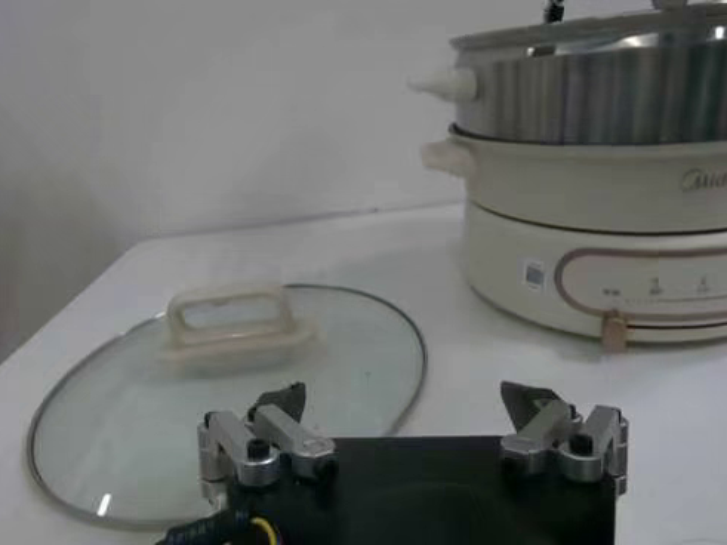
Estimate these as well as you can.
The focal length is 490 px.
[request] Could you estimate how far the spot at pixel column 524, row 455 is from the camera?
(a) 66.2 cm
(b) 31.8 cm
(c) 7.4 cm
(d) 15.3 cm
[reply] d
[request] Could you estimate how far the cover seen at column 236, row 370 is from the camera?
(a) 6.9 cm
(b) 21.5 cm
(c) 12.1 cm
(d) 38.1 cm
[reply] d
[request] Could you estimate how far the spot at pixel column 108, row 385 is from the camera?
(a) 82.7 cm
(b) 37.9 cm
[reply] b
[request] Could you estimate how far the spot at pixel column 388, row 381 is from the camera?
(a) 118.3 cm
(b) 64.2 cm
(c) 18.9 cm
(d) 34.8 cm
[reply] d
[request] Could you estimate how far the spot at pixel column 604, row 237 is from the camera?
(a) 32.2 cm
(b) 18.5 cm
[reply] a
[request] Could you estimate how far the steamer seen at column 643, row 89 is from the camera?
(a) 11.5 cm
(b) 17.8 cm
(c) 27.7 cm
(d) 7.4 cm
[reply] c
